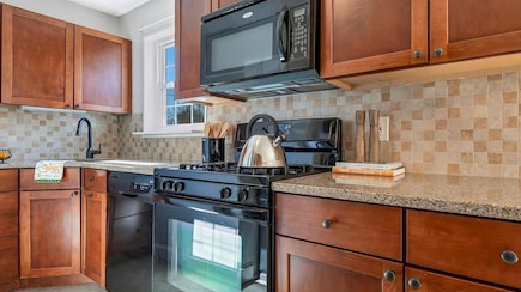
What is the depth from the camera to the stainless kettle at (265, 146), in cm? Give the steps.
Edge pixels: (261, 113), (261, 169)
Real size across the view ≈ 25.1 cm
Size in pixels = 169 - 113 = 56 px
Focal length ≈ 310 px
Distance = focal length · real size / size in pixels = 310 · 25.1 / 56 = 138.9 cm
